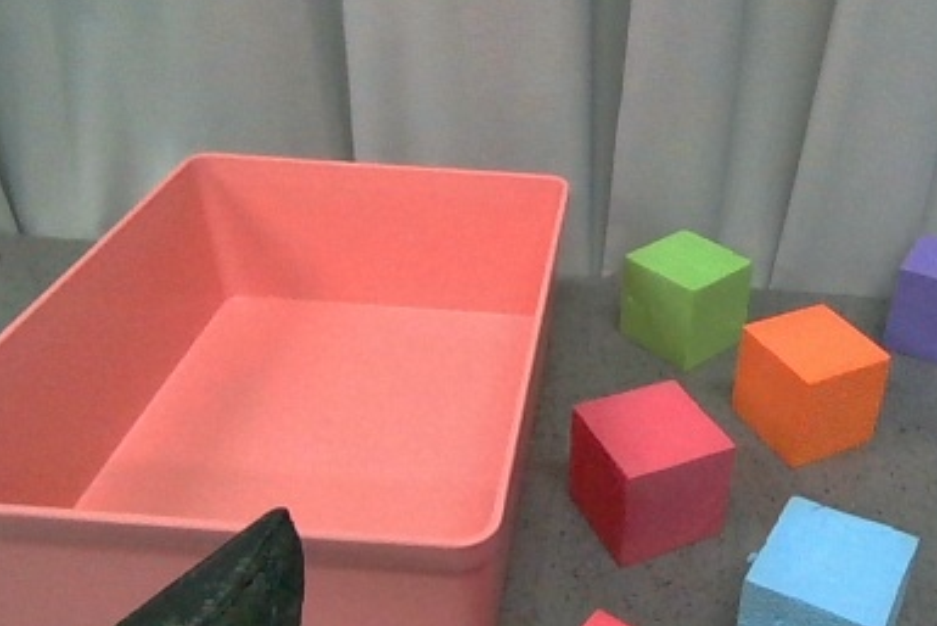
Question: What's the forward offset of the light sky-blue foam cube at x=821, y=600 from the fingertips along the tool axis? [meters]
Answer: 0.211 meters

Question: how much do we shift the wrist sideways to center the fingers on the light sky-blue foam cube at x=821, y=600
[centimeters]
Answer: 7.4 centimeters to the right

